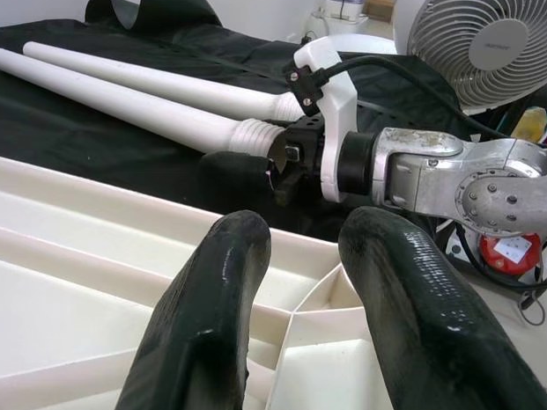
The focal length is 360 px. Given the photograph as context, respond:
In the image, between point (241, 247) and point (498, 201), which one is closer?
point (241, 247)

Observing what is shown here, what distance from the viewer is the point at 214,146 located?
315 millimetres

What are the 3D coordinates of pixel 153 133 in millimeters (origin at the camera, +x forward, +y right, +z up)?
(377, -128, 76)

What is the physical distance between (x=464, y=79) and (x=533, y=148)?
0.36 m

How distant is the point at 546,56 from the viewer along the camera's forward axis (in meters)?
0.48

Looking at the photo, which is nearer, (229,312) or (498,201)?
(229,312)

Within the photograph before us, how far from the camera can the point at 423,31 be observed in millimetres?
499

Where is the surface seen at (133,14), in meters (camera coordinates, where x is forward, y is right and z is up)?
(0.572, -0.228, 0.311)

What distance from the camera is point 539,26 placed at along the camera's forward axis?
46.2 cm

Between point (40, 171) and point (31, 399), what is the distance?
15.6 cm

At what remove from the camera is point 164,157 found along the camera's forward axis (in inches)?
13.59

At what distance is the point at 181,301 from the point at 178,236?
0.18 m

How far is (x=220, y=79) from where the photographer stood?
50.8 cm

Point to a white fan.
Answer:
(483, 37)

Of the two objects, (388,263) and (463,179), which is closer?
(388,263)

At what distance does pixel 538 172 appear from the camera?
0.21 meters

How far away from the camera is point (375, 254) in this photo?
76mm

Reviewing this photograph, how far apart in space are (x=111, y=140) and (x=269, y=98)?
6.64 inches
